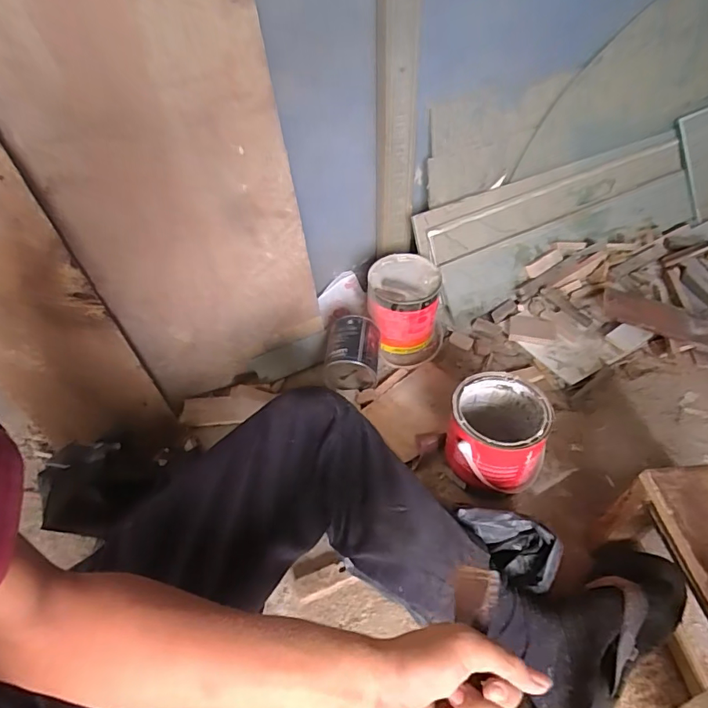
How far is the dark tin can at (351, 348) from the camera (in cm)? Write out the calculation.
Endpoints: (351, 314), (351, 389)
Actual size ≈ 15.4 cm
Size in the image = 389 - 314 = 75 px
Focal length ≈ 460 px
Depth = focal length × actual size / size in the image = 460 × 15.4 / 75 = 94.5 cm
